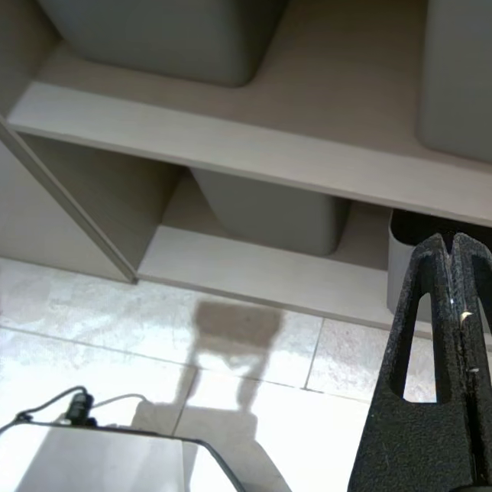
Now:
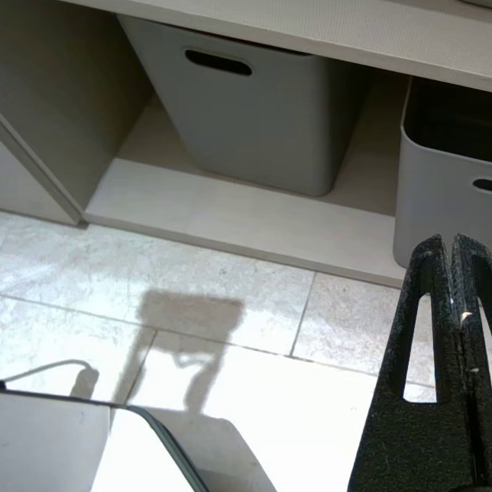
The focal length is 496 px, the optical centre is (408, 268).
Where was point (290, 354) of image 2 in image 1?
[305, 387]
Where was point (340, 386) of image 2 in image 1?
[346, 413]
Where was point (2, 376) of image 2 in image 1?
hidden
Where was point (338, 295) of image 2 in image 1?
[343, 337]
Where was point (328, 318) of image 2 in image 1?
[334, 356]
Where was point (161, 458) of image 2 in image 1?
[219, 477]
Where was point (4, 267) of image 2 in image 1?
[73, 318]
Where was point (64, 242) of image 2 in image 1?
[120, 296]
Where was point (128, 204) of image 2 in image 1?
[171, 264]
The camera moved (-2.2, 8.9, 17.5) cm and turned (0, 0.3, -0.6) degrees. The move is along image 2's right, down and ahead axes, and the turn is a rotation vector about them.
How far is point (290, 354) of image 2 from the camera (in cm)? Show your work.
Same point in image 1: (305, 387)
Lens distortion: small
Without the rotation = (305, 387) rotated by (0, -0.3, 0.6) degrees = (301, 386)
Shift in y = 386 - 354 = 32 px
Pixels from centre = 386 - 268 = 118 px
Depth = (focal length · move down - pixels from centre · move ahead) / shift = (496 · 8.9 - 118 · 17.5) / 32 = (4414.4 - 2065) / 32 = 2349.4 / 32 = 73.4 cm
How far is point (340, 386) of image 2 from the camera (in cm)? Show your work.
Same point in image 1: (346, 413)
Lens distortion: small
Without the rotation = (346, 413) rotated by (0, -0.3, 0.6) degrees = (342, 412)
Shift in y = 412 - 386 = 26 px
Pixels from centre = 412 - 268 = 144 px
Depth = (focal length · move down - pixels from centre · move ahead) / shift = (496 · 8.9 - 144 · 17.5) / 26 = (4414.4 - 2520) / 26 = 1894.4 / 26 = 72.9 cm
